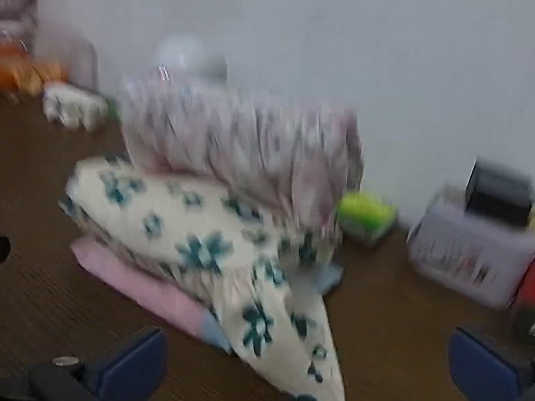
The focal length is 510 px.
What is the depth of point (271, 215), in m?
0.32
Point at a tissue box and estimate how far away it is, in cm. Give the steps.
Location: (479, 256)
Edge pixels: (451, 288), (485, 218)
Size in the image = √((485 - 451)² + (288 - 218)²) = 78 px
Physical size ≈ 6.6 cm
Distance from the camera = focal length · physical size / size in the image = 510 · 6.6 / 78 = 43.2 cm
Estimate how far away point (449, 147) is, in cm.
47.1
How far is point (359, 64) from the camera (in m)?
0.49
